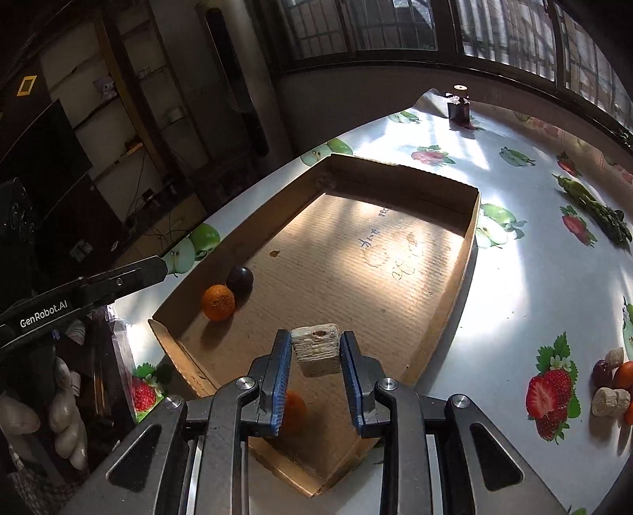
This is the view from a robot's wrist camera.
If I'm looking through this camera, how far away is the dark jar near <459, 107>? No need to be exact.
15 in.
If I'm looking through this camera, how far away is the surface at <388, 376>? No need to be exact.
6 in.
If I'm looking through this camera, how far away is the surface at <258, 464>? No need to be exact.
5 in.
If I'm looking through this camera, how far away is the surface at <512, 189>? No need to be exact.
10 in.
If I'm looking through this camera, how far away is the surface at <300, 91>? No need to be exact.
57 in.
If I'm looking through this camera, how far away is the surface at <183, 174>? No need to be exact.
62 in.
